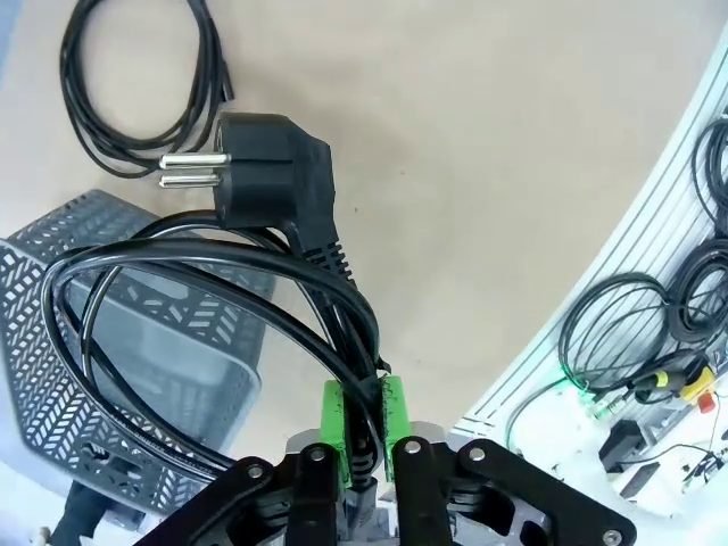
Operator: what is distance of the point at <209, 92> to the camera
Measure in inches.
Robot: That's 10.5in.
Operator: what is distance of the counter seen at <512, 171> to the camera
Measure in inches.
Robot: That's 12.2in.
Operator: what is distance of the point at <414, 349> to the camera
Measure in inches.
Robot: That's 15.9in.
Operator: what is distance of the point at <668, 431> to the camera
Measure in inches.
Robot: That's 28.6in.
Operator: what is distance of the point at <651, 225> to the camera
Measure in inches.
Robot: That's 19.3in.
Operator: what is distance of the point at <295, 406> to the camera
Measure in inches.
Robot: That's 17.6in.
